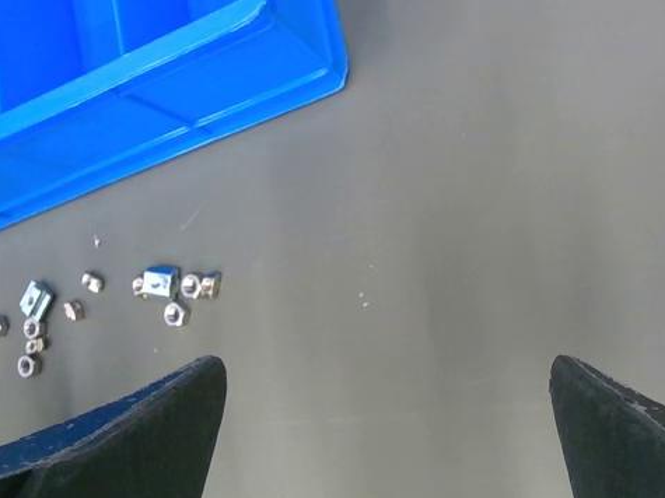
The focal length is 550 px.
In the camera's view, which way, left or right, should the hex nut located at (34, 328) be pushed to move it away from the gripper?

Left

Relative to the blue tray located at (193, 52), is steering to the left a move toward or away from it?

Toward

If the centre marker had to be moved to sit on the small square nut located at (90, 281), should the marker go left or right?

Left

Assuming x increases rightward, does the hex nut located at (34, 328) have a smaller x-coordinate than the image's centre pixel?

Yes

